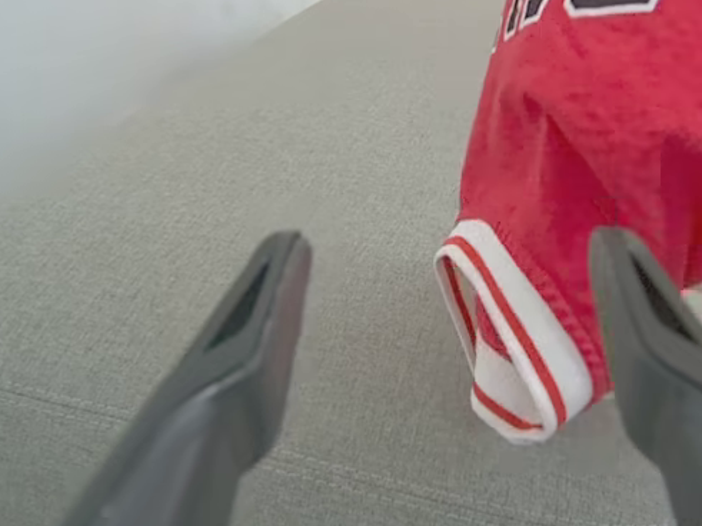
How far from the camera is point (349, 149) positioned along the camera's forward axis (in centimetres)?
52.8

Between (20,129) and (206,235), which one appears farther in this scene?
(20,129)

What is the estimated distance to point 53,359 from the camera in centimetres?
39.2

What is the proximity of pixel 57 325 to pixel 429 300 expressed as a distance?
20.1 cm

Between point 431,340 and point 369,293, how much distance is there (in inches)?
1.81

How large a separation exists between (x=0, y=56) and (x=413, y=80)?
43.3 centimetres

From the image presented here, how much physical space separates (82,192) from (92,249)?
0.071 metres

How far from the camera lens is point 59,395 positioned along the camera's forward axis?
1.259ft

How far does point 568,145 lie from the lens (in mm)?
179

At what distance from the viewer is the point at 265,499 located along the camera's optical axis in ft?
1.159

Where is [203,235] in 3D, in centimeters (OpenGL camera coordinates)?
(-9.1, 1.8, -44.7)

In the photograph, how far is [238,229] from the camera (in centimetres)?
45.0

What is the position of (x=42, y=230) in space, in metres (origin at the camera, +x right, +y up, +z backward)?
(-0.192, 0.021, -0.461)

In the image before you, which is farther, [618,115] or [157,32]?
[157,32]

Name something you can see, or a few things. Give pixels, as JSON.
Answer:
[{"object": "hanging jersey", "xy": [675, 9]}]

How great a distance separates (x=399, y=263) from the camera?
0.421 meters

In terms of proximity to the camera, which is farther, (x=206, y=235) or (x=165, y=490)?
(x=206, y=235)

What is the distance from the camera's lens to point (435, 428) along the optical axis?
353mm
